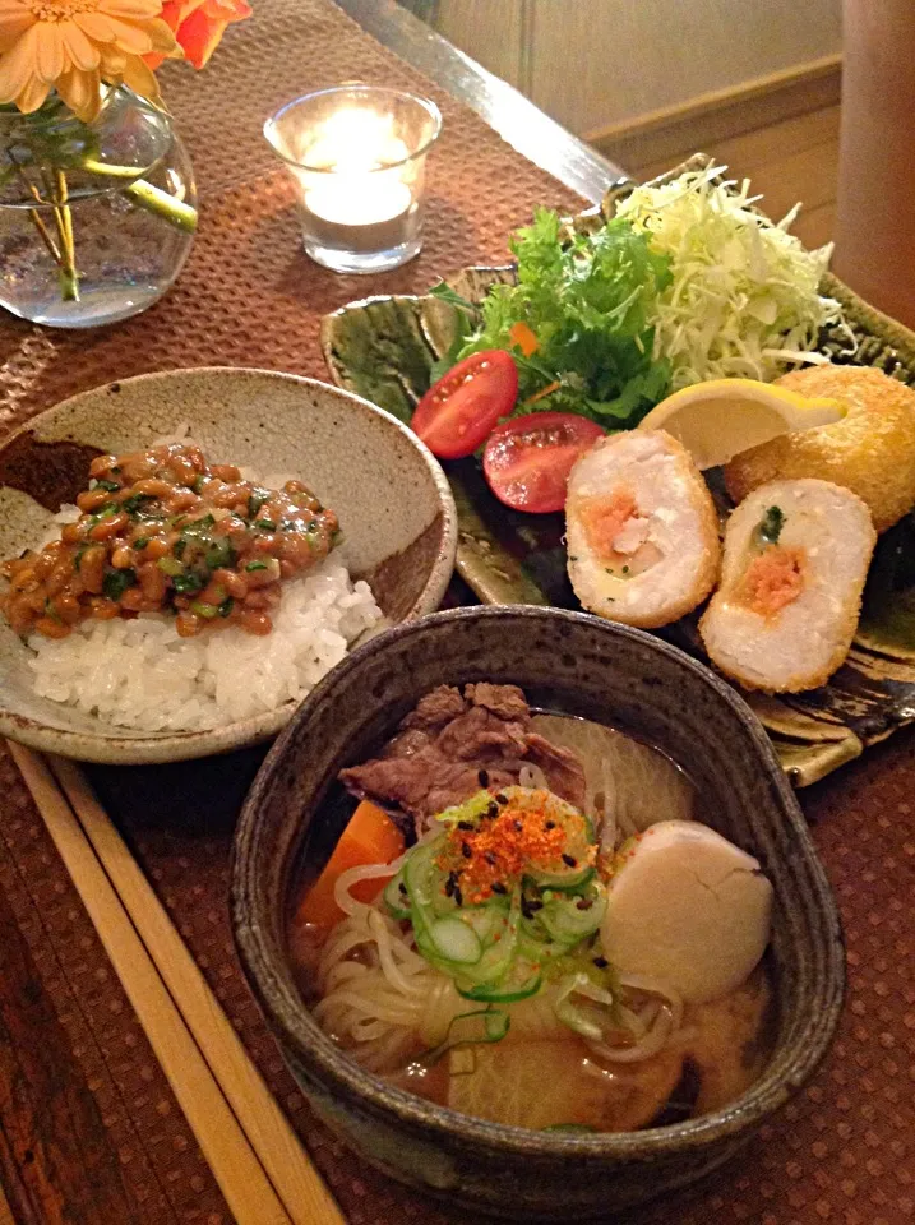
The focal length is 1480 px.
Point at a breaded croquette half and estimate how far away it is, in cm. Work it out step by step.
Pixel: (789, 585)
Endpoints: (756, 687), (825, 482)
Size in pixels = √((825 - 756)² + (687 - 482)²) = 216 px
True size ≈ 5.3 cm
Distance from the camera = focal length · true size / size in pixels = 1480 · 5.3 / 216 = 36.3 cm
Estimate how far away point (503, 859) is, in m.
0.275
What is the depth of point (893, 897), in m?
0.324
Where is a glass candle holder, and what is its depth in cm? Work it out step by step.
Pixel: (357, 172)
Endpoints: (346, 86), (370, 272)
Size in pixels = √((370 - 346)² + (272 - 86)²) = 188 px
True size ≈ 5.9 cm
Distance from the camera = focal length · true size / size in pixels = 1480 · 5.9 / 188 = 46.4 cm
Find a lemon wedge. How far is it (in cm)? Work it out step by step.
Pixel: (735, 417)
Endpoints: (641, 425), (845, 407)
Size in pixels = √((845 - 641)² + (425 - 407)²) = 205 px
True size ≈ 5.4 cm
Distance from the camera = focal length · true size / size in pixels = 1480 · 5.4 / 205 = 39.0 cm
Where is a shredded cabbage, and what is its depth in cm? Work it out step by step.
Pixel: (729, 281)
Endpoints: (665, 184), (785, 368)
Size in pixels = √((785 - 665)² + (368 - 184)²) = 220 px
True size ≈ 6.5 cm
Distance from the camera = focal length · true size / size in pixels = 1480 · 6.5 / 220 = 43.7 cm
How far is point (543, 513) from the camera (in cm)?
39.1
